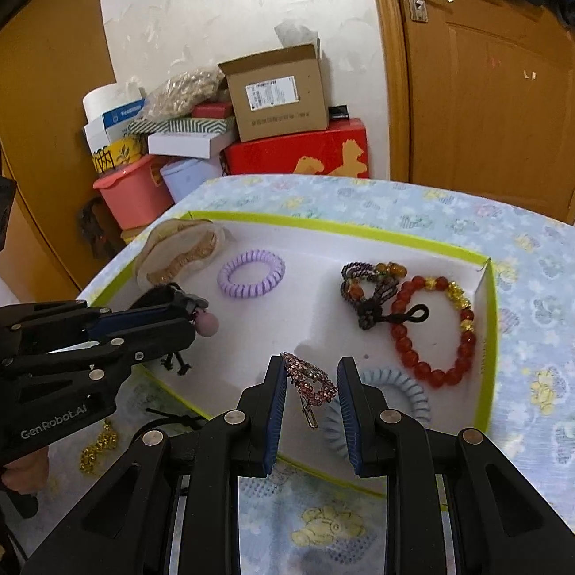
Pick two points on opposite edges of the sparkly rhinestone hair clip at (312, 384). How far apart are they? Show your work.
Actual size ~ 1.6 cm
Edges: (297, 391), (329, 378)
Size in the image = sqrt((329 - 297)**2 + (391 - 378)**2) = 35 px
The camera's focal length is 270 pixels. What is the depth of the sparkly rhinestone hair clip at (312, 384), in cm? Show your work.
Depth = focal length * actual size / size in the image = 270 * 1.6 / 35 = 12.3 cm
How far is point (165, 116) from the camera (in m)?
0.520
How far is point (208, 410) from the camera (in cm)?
14.2
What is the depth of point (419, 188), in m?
0.286
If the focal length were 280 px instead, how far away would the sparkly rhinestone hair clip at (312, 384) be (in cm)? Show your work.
Depth = focal length * actual size / size in the image = 280 * 1.6 / 35 = 12.8 cm
